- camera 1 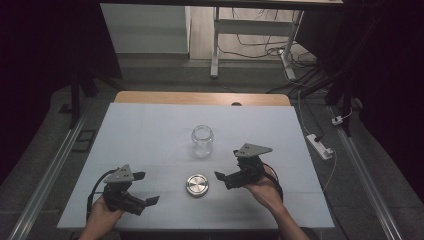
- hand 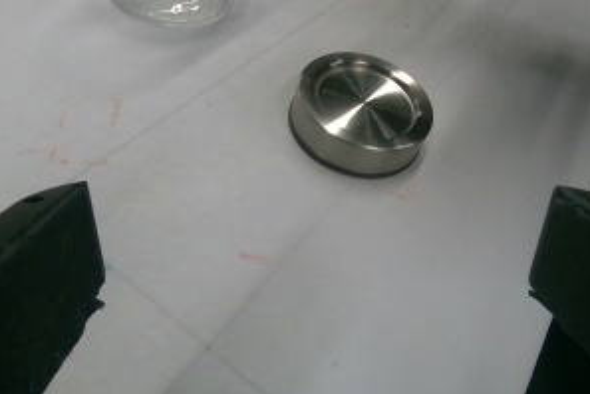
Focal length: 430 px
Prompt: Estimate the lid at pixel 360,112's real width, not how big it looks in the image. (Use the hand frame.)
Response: About 6.8 cm across.

